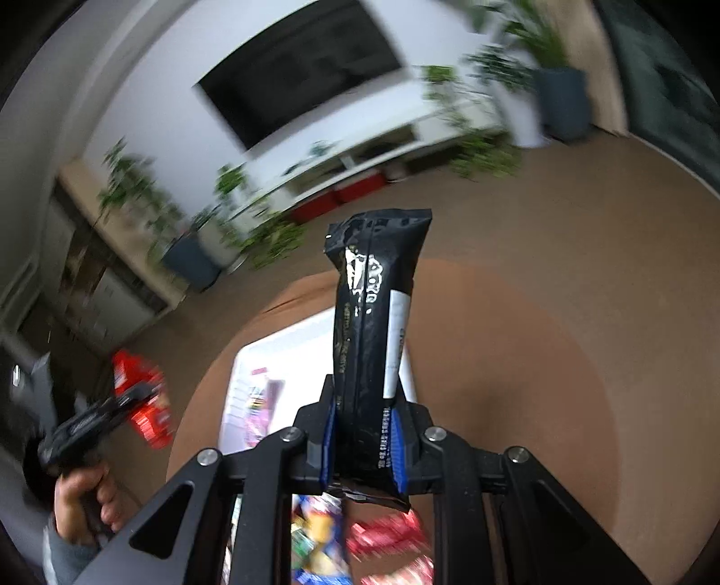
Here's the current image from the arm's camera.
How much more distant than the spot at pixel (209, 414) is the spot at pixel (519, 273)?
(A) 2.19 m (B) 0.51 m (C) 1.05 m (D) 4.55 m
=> (B) 0.51 m
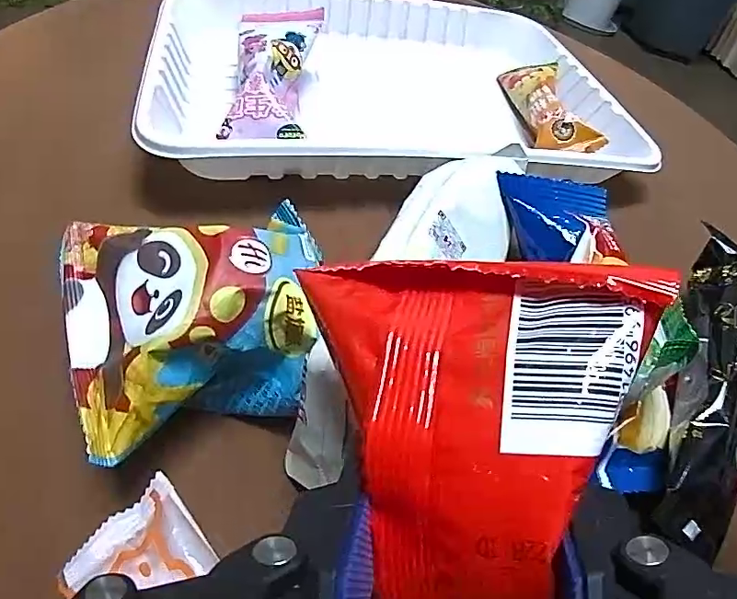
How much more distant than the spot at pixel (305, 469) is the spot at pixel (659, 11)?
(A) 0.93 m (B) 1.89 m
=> (B) 1.89 m
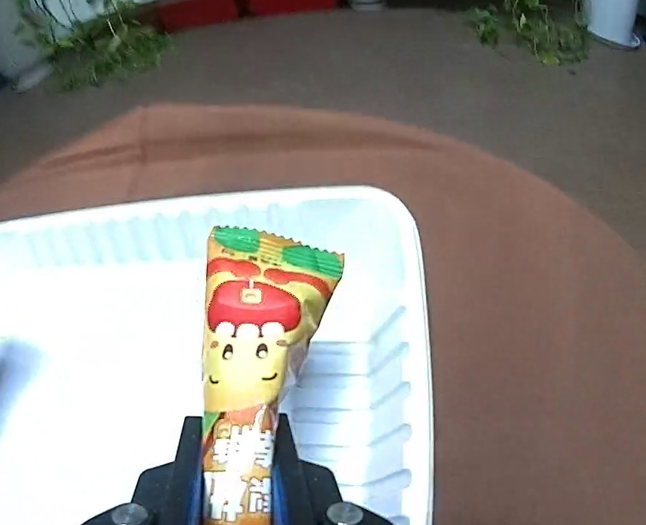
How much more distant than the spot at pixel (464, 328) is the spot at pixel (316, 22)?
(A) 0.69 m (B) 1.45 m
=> (B) 1.45 m
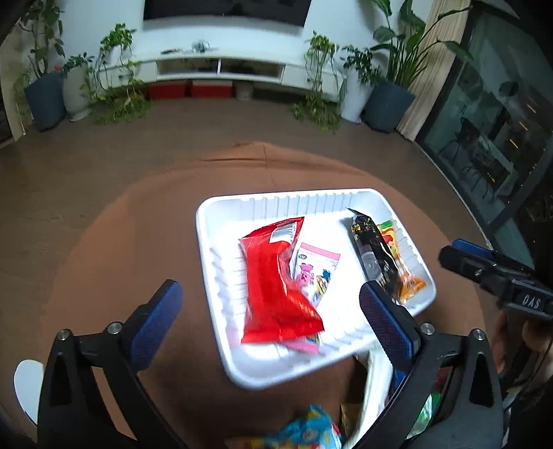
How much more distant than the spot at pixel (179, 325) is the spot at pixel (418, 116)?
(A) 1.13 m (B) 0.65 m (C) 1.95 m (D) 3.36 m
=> (C) 1.95 m
